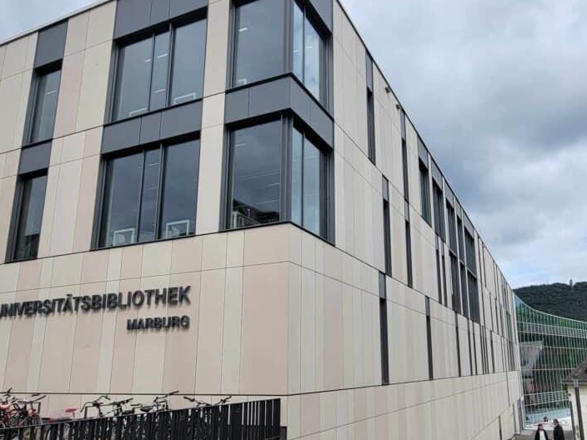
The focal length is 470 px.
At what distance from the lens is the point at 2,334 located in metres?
15.0

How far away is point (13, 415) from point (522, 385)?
57555mm

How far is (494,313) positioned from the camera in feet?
136

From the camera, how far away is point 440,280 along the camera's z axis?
955 inches

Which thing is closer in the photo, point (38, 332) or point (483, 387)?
point (38, 332)

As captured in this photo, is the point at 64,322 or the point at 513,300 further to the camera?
the point at 513,300

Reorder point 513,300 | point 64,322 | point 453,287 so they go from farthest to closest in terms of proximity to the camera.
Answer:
point 513,300 → point 453,287 → point 64,322

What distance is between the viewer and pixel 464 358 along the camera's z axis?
88.6 feet

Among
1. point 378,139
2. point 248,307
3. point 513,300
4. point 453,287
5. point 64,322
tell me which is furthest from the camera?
point 513,300

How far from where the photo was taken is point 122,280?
13.1 meters

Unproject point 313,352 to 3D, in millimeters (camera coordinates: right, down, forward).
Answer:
(496, 3161, 11109)

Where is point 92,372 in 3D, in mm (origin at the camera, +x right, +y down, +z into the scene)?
(-5227, 4030, 12768)

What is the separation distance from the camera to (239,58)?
1321 cm

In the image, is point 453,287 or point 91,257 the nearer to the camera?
point 91,257

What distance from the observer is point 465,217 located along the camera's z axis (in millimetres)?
35155

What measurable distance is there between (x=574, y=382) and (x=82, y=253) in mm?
29737

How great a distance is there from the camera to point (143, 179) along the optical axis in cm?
1393

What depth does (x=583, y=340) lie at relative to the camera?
223 ft

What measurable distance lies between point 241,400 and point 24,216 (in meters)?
10.4

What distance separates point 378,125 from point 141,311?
1085 centimetres

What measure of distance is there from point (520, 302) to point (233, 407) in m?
61.9

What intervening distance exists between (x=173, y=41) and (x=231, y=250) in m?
7.01

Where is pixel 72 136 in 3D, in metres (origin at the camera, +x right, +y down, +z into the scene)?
(-6.72, -2.52, 15.61)
